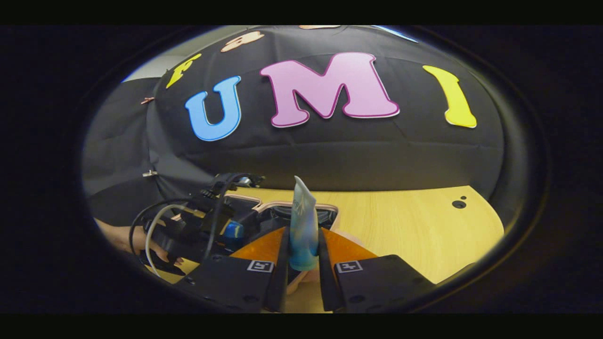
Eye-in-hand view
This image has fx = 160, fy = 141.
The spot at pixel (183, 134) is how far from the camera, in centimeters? Roughly 56.7 cm from the viewpoint.
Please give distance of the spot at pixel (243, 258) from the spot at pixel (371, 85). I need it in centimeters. About 45.8 cm, straight-line.
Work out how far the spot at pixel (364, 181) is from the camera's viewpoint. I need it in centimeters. It's 46.1 cm away.
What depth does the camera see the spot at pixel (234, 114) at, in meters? It's about 0.451 m away.
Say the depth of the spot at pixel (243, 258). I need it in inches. Maybe 2.9 in.
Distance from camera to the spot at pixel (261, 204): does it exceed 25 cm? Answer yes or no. Yes.
